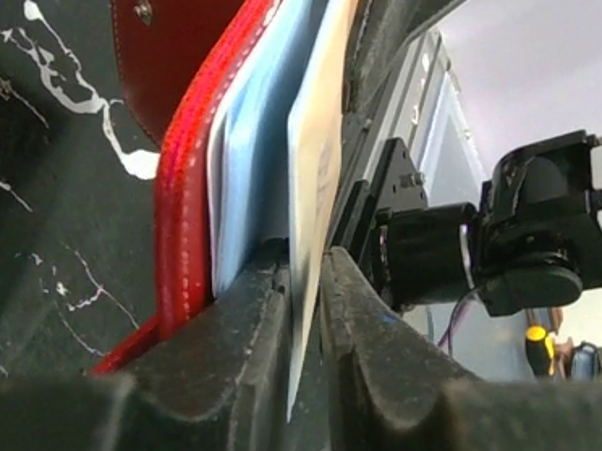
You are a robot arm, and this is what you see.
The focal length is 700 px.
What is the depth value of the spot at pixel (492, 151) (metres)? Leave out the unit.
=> 0.734
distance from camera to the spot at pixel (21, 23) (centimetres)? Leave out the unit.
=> 22.6
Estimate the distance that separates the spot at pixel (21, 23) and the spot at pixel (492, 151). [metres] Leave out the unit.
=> 0.587
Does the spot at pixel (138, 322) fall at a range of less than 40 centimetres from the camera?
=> yes
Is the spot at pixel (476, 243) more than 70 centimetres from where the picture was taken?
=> no
